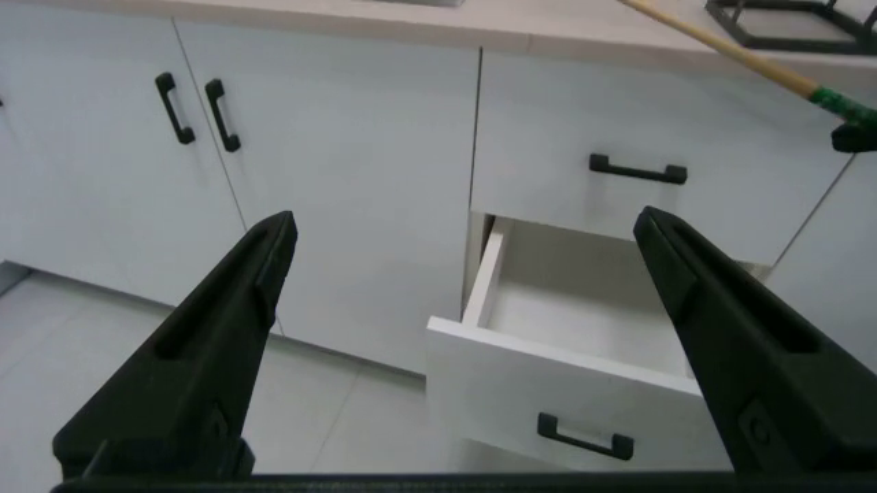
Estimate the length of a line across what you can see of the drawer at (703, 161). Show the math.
Physical span ≈ 37.2 cm
Endpoints: (479, 120), (829, 185)
Span in pixels = √((829 - 479)² + (185 - 120)²) = 356 px
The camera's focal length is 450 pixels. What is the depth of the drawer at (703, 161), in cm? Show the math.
Depth = focal length × physical span / span in pixels = 450 × 37.2 / 356 = 47.0 cm
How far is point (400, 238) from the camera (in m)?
0.669
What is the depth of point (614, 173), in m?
0.496
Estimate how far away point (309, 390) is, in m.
0.956
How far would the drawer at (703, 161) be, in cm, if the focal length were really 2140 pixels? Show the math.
Depth = focal length × physical span / span in pixels = 2140 × 37.2 / 356 = 223.6 cm
